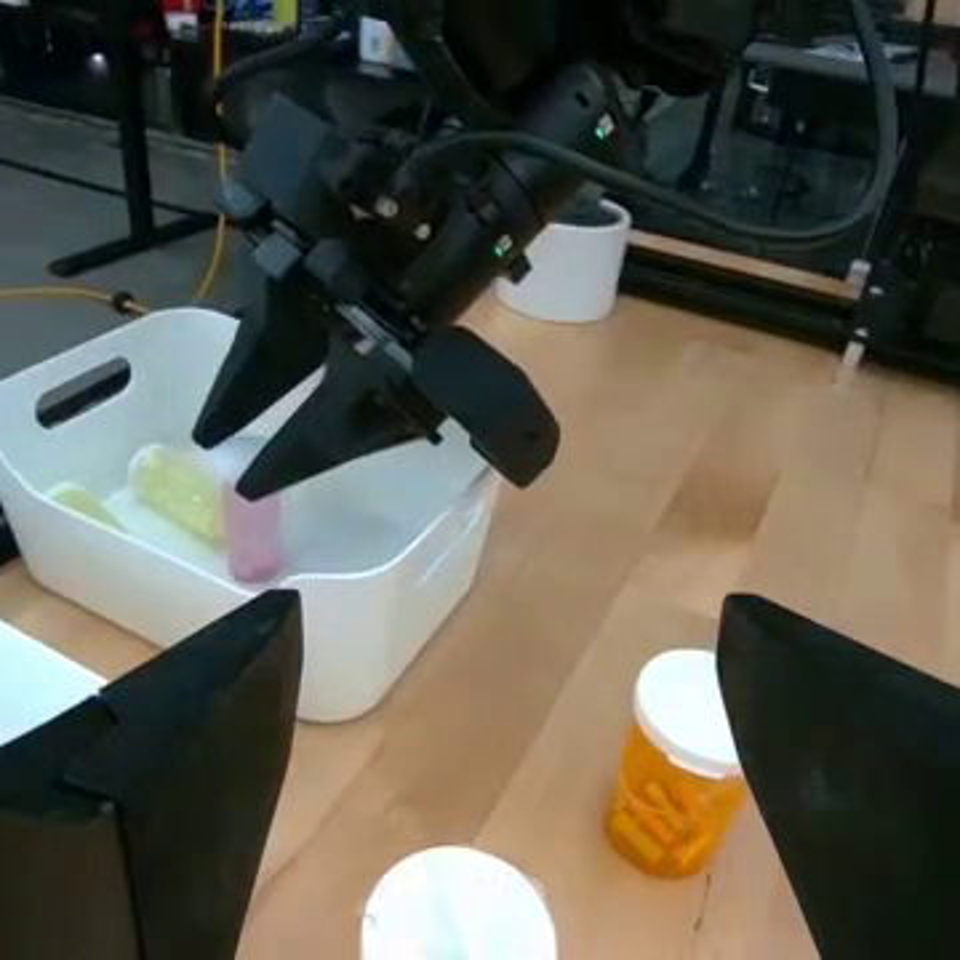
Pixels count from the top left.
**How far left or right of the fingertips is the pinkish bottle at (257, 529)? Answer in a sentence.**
I'd say 9 cm to the left.

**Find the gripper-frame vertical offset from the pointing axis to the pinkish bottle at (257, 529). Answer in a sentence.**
Move 8 cm down.

